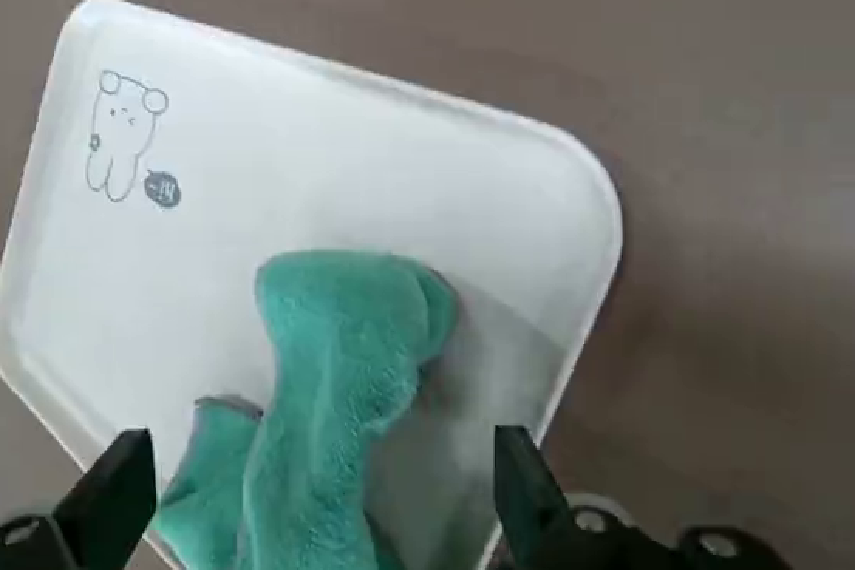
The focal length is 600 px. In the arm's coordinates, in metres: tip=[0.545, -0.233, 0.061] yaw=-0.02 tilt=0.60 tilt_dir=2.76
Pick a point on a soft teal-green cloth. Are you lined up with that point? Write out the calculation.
Soft teal-green cloth: at (354, 320)
Going straight down, the gripper lands at: (359, 421)
Error right in the picture ≈ -0.008 m
Error up in the picture ≈ 0.028 m
Picture right, in the arm's axes = (cos(yaw), sin(yaw)) = (cos(-0.02), sin(-0.02)) = (1.000, -0.020)
Picture up, in the arm's axes = (-sin(yaw), cos(yaw)) = (0.020, 1.000)
Move = error right × picture right + error up × picture up = -0.008 × (1.000, -0.020) + 0.028 × (0.020, 1.000) = (-0.007, 0.028) m
Goal = tip + move = (0.545, -0.233) + (-0.007, 0.028) = (0.538, -0.205) m
Length of the move = √((-0.007)² + 0.028²) = 0.029 m
Lined up (within 0.02 m)? 0.029 ≥ 0.02, so no
